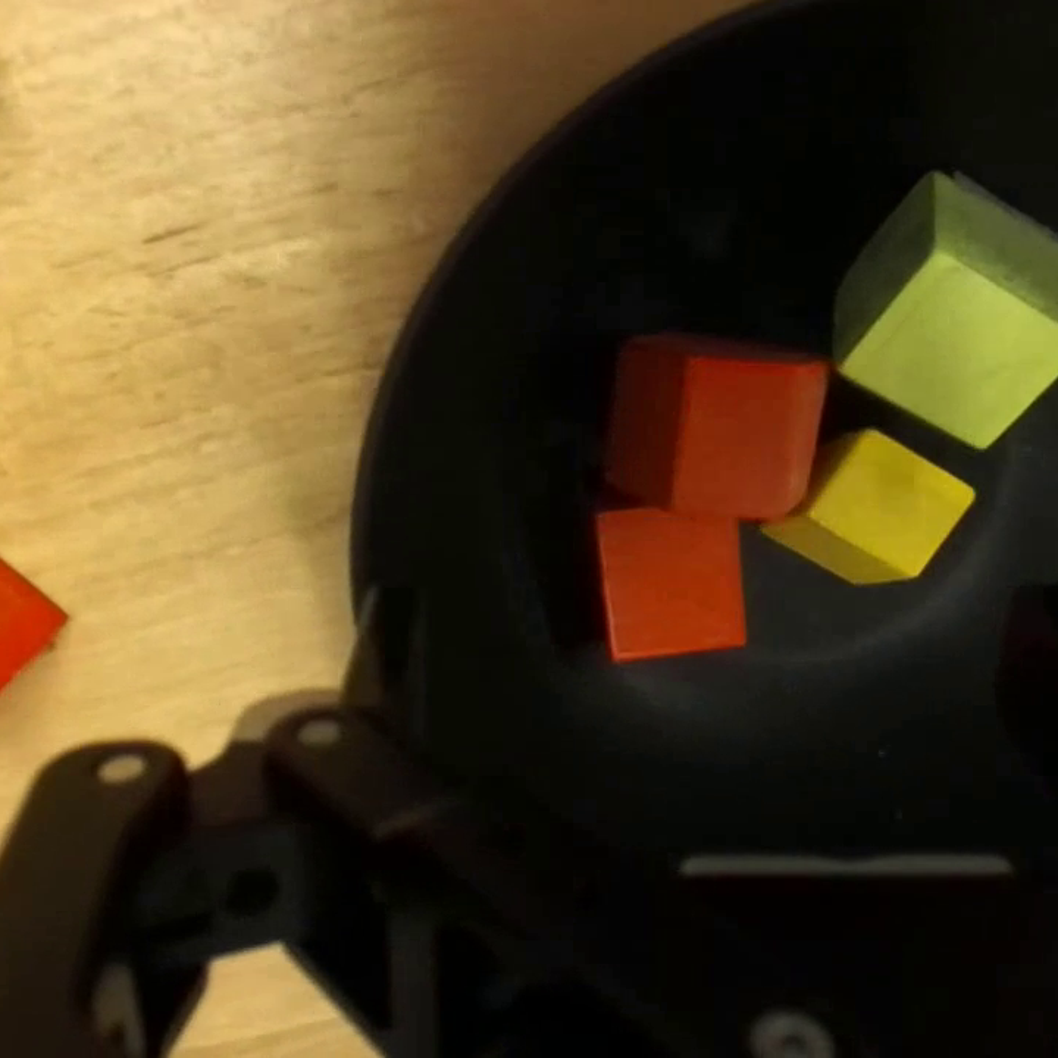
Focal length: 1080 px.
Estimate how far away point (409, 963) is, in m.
0.10
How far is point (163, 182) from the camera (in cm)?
20.5
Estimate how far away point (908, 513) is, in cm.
20.4
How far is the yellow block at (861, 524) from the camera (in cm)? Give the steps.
Real size ≈ 2.9 cm
Edge pixels: (832, 571), (908, 451)
Size in pixels = √((908 − 832)² + (571 − 451)²) = 142 px
Distance = focal length × real size / size in pixels = 1080 × 2.9 / 142 = 22.1 cm
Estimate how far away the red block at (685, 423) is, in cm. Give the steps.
Real size ≈ 3.7 cm
Edge pixels: (611, 412), (816, 443)
Size in pixels = √((816 − 611)² + (443 − 412)²) = 207 px
Distance = focal length × real size / size in pixels = 1080 × 3.7 / 207 = 19.3 cm
